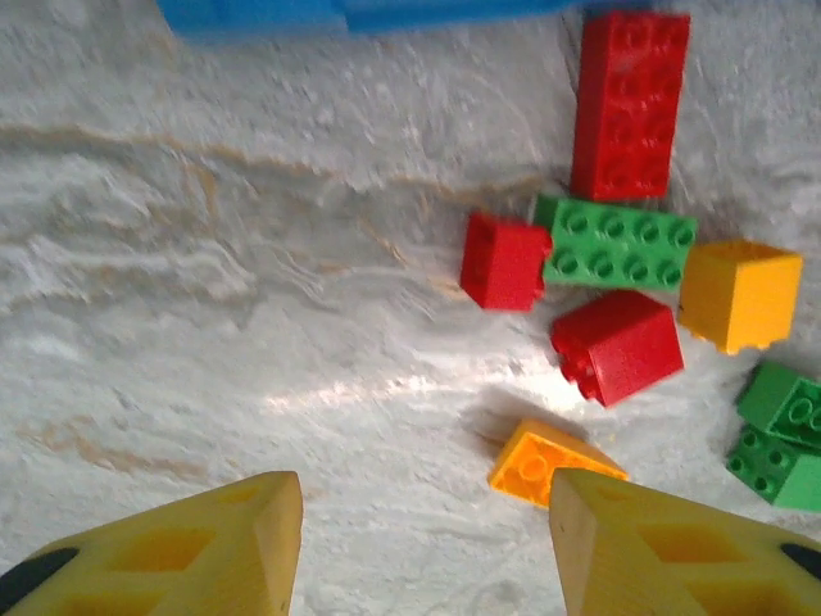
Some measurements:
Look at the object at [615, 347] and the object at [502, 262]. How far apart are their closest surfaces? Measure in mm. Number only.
30

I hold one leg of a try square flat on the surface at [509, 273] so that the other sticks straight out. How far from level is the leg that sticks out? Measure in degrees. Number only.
89

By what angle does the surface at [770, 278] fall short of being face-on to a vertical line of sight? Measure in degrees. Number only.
1

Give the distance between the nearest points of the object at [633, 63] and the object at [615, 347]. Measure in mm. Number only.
42

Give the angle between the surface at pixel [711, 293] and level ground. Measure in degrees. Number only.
88

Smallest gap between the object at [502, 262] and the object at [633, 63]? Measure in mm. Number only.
23

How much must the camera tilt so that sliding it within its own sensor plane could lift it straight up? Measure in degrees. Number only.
68

